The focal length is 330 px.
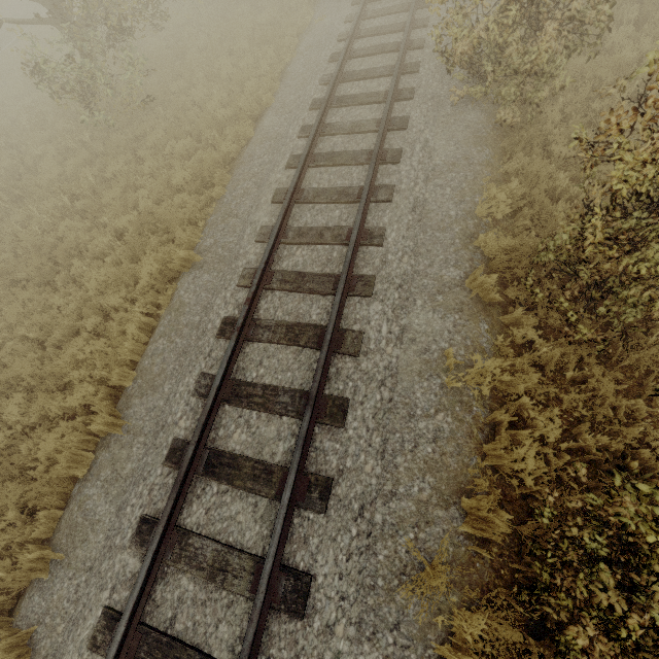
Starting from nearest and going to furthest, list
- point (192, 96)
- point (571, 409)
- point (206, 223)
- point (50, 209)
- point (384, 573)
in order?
point (384, 573), point (571, 409), point (206, 223), point (50, 209), point (192, 96)

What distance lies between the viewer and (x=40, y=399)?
5926 mm

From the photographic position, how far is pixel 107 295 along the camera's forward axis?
7.52 metres

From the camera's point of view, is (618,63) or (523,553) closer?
(523,553)

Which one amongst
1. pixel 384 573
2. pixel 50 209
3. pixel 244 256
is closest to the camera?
pixel 384 573

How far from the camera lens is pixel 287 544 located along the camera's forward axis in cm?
399

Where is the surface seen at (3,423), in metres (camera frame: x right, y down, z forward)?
(-6.54, 1.89, 6.61)

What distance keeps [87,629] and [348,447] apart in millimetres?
3907

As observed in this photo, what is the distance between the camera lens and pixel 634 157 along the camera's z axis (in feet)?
8.08

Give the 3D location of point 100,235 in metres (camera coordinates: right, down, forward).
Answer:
(-5.76, -2.37, 8.28)

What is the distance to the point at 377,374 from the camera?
473cm

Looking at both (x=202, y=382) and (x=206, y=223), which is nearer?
(x=202, y=382)

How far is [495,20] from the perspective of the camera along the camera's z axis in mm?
5648

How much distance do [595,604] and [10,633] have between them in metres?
6.73

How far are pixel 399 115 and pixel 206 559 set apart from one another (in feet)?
28.5

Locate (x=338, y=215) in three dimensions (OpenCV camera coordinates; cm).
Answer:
(17, -217, 628)

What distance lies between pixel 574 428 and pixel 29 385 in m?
9.84

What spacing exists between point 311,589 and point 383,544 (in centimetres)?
95

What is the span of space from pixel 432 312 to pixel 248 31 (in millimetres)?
13187

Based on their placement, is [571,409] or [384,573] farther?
[571,409]

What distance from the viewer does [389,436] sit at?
4418 millimetres

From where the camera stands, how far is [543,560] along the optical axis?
377 centimetres

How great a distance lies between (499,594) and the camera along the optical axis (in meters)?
3.73
